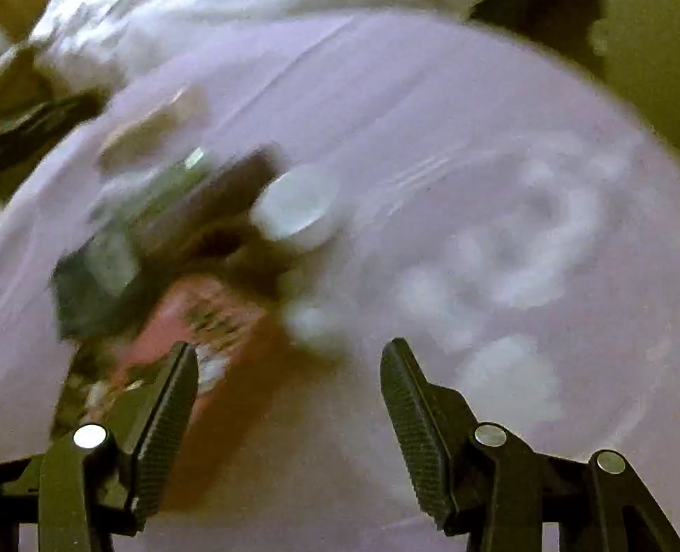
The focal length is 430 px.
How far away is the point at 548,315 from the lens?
5.69 inches

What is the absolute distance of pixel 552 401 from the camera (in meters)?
0.130

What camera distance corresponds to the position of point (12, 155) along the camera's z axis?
0.156 metres

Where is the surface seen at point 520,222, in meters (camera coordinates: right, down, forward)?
(0.074, -0.020, 0.165)

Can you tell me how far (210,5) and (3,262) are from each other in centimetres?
47.0

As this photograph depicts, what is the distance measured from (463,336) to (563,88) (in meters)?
0.139

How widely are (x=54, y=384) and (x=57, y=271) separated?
7.1 cm

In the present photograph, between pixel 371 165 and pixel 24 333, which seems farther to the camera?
pixel 24 333

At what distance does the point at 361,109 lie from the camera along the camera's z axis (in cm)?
22.7

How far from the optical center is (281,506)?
14.5 cm

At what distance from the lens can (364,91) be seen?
233 millimetres

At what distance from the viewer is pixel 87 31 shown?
1.094 meters

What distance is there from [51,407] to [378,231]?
212mm

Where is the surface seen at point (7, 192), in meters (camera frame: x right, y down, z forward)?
(-1.563, -0.381, 1.571)

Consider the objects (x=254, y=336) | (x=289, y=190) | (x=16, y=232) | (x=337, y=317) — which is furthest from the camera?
(x=16, y=232)

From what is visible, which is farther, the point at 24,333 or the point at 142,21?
the point at 142,21

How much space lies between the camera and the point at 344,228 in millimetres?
197

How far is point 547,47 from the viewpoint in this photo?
881 millimetres

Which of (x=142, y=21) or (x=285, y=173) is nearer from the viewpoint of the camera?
(x=285, y=173)

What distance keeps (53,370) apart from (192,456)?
143 mm

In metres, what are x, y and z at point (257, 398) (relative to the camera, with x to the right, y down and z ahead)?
(-0.031, 0.048, 0.160)

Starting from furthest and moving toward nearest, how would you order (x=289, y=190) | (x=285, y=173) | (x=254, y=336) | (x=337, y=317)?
(x=285, y=173), (x=289, y=190), (x=337, y=317), (x=254, y=336)

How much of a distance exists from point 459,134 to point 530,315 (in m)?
0.096
